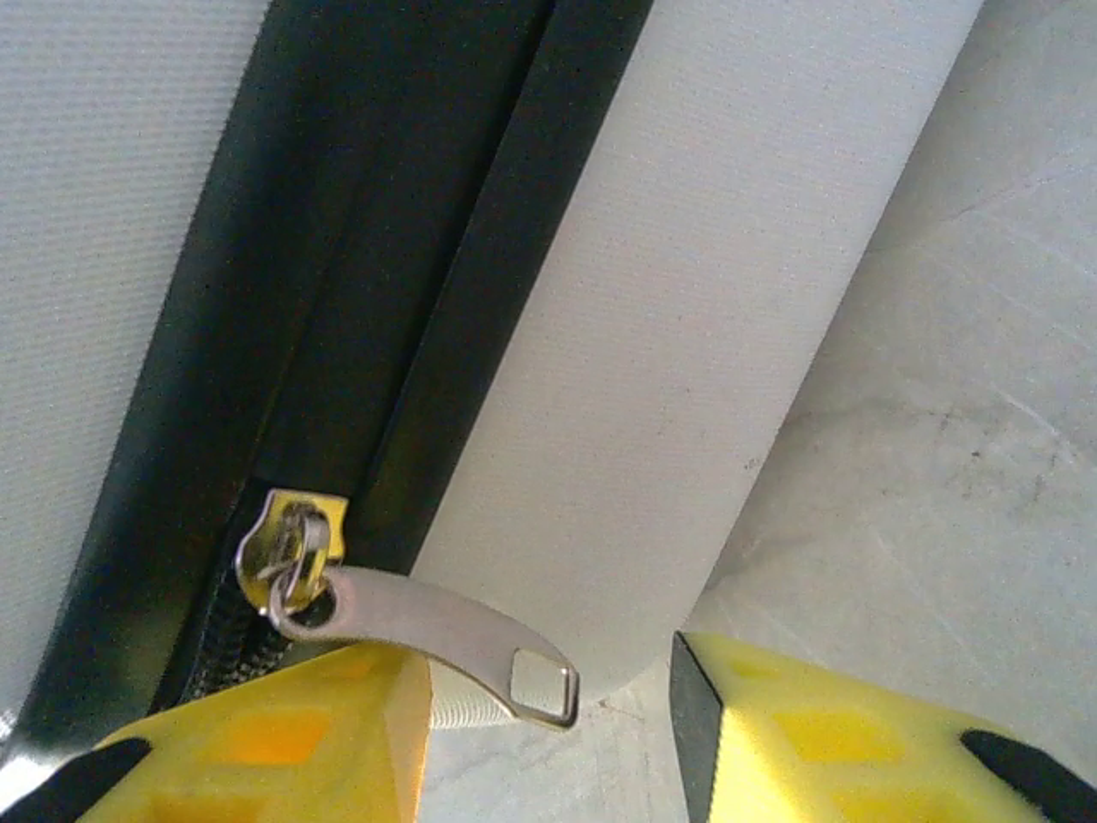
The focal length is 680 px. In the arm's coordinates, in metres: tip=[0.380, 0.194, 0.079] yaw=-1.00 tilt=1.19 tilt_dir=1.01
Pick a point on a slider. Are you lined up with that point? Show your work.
Slider: pixel (288, 549)
Going straight down, the gripper lands at: (551, 667)
Error right in the image ≈ -0.001 m
Error up in the image ≈ 0.008 m
Image right, in the arm's axes = (cos(yaw), sin(yaw)) = (cos(-1.00), sin(-1.00)) = (0.540, -0.841)
Image up, in the arm's axes = (-sin(yaw), cos(yaw)) = (0.841, 0.540)
Move = error right · image right + error up · image up = -0.001 · (0.540, -0.841) + 0.008 · (0.841, 0.540) = (0.006, 0.005) m
Target = tip + move = (0.380, 0.194) + (0.006, 0.005) = (0.386, 0.199) m
Length of the move = √(0.006² + 0.005²) = 0.008 m
Lined up (within 0.02 m)? 0.008 < 0.02, so yes
